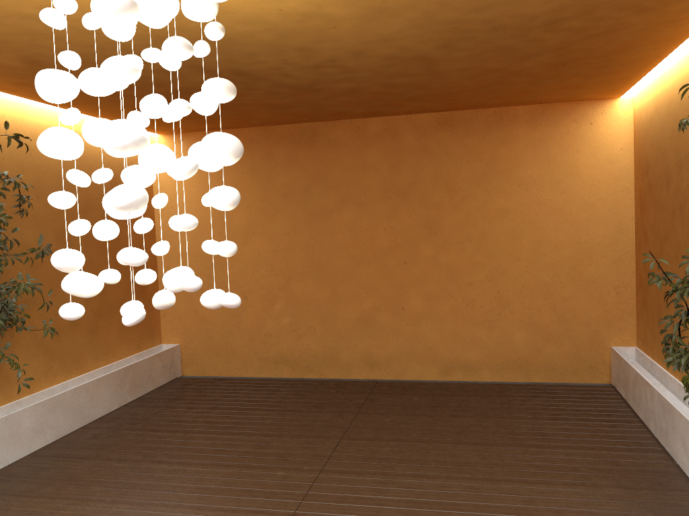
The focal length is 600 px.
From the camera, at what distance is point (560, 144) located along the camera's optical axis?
6.31 m

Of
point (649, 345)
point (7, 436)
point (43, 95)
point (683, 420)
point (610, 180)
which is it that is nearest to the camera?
point (43, 95)

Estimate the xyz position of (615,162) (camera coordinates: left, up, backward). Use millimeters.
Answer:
(-2817, 990, -6206)

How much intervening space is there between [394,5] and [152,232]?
4.94m

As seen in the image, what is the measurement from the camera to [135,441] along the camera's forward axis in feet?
16.8

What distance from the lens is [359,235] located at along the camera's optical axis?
685 centimetres

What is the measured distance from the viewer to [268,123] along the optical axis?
6.88m

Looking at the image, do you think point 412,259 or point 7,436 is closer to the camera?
point 7,436

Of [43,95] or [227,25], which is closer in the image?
[43,95]

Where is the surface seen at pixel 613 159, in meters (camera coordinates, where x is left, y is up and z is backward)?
(-2.80, 1.03, -6.21)

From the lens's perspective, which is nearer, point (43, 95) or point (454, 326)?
point (43, 95)

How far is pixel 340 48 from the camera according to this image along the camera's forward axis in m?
4.06

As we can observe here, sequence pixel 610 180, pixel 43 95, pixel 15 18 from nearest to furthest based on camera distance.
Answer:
pixel 43 95, pixel 15 18, pixel 610 180

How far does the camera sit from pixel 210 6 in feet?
7.63

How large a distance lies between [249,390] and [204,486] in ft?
8.05

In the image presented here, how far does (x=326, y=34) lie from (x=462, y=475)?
3.11 meters

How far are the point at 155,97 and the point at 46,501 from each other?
3.09m

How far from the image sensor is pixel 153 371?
6.82 meters

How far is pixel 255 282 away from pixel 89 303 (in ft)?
6.15

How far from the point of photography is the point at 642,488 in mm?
3864

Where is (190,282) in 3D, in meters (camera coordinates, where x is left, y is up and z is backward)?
(0.52, -0.08, -2.04)

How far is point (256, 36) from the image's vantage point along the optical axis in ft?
12.3

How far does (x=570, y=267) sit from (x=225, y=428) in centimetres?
389
